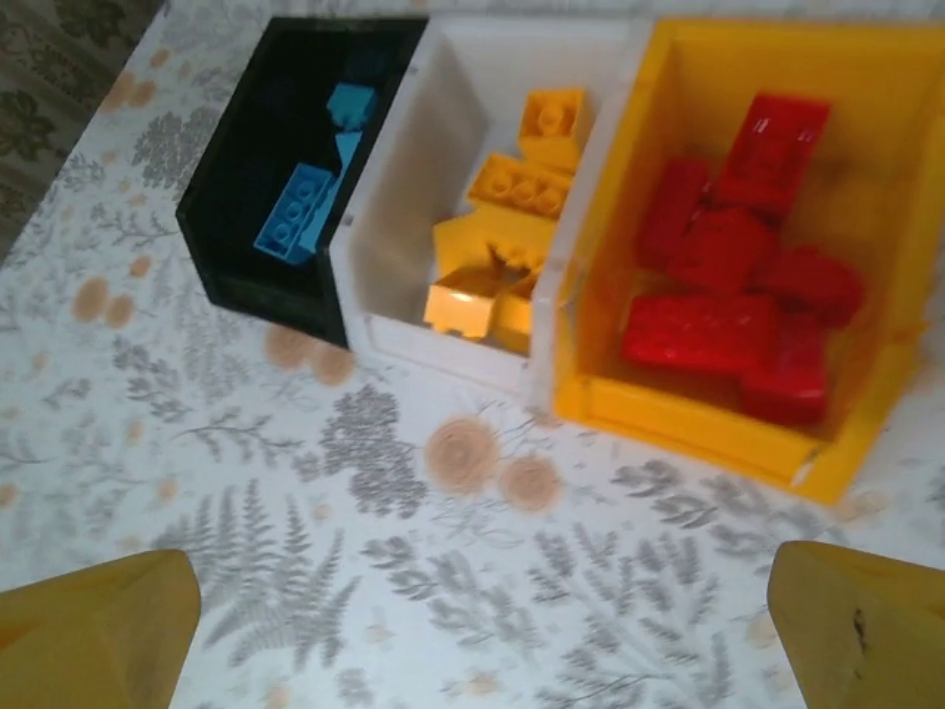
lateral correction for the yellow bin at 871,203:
right: 7.5in
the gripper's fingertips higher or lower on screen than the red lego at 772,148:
lower
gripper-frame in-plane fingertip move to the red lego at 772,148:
right: 5.1in, up: 1.9in
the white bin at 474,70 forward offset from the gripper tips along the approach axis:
11.4in
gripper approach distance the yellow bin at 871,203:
8.1in
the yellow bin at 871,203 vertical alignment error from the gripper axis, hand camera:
up: 0.9in
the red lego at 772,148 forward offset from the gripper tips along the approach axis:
7.6in
